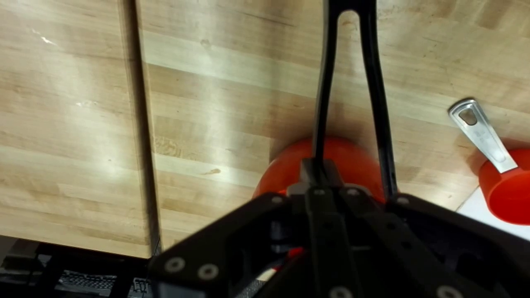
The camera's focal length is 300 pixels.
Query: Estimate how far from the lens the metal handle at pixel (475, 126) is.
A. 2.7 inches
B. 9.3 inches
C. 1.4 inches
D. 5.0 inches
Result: B
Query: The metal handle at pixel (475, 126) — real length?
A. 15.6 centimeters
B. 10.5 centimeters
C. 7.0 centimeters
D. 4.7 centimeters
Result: C
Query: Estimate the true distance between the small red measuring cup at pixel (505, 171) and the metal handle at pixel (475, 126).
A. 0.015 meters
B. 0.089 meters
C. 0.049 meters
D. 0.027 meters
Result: C
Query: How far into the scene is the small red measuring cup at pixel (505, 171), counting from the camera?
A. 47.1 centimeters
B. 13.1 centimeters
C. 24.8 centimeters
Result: C
